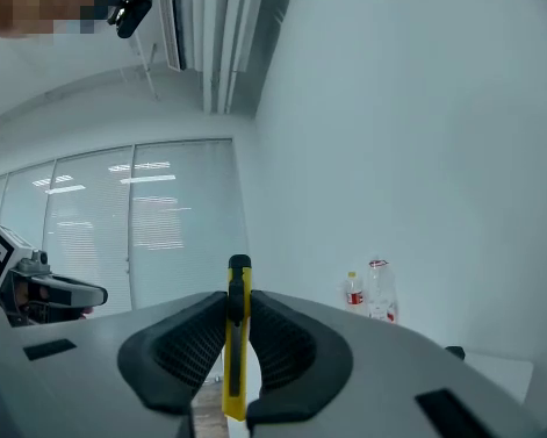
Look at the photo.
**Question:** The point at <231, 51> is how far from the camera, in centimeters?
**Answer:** 113.1 cm.

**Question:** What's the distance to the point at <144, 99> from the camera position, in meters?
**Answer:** 1.571 m.

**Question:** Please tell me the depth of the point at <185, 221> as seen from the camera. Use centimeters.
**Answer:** 151.5 cm.

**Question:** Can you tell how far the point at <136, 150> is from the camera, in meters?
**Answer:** 1.478 m.

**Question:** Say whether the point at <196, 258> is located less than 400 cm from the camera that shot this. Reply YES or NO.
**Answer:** YES.

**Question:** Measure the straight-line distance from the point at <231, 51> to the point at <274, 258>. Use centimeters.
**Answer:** 194.6 cm.

